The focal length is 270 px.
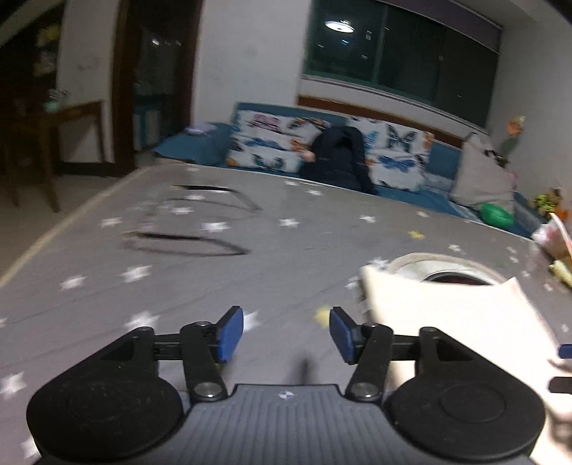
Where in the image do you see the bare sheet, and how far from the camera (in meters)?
(179, 286), 0.235 meters

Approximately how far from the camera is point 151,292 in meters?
0.223

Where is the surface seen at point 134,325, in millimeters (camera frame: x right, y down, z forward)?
(-127, 65, 189)

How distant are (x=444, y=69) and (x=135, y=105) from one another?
127.18 inches

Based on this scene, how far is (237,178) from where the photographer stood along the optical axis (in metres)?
0.475

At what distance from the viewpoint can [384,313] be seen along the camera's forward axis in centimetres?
22.5

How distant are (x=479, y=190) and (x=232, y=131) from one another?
1.739 meters

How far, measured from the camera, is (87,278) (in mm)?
217

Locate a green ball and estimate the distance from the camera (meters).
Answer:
(495, 215), 1.290 meters

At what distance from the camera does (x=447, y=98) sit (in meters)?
2.012

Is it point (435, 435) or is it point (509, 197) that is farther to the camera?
point (509, 197)

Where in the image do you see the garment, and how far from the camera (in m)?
[447, 315], 0.240 m

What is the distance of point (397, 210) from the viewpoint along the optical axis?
459mm

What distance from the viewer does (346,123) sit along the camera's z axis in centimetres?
155.8

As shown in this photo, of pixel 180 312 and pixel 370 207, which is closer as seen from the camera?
pixel 180 312

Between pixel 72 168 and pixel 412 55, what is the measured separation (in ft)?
11.895

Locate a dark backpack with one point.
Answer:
(341,157)

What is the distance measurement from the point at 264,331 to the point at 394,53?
273.0cm

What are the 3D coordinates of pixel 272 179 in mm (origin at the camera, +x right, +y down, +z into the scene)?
(-28, -126, 488)

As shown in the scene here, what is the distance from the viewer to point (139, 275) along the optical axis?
237mm

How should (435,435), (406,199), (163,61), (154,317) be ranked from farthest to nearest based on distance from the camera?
(163,61), (406,199), (154,317), (435,435)
